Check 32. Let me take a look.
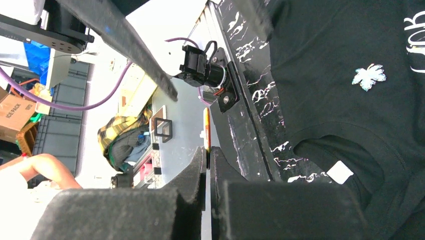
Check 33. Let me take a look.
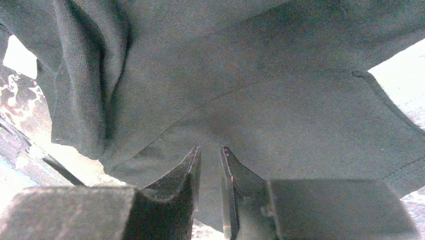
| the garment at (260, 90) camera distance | 0.145 meters |
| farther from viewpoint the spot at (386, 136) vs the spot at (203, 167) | the spot at (203, 167) |
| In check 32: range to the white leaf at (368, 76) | 0.308 meters |
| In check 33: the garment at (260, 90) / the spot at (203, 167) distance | 0.090 meters |
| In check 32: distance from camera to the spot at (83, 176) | 1.975 meters |
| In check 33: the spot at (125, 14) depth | 0.131 meters |
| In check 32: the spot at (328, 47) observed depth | 0.366 meters |
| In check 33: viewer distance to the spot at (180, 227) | 0.058 meters |
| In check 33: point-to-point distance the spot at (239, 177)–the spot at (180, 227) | 0.036 meters |
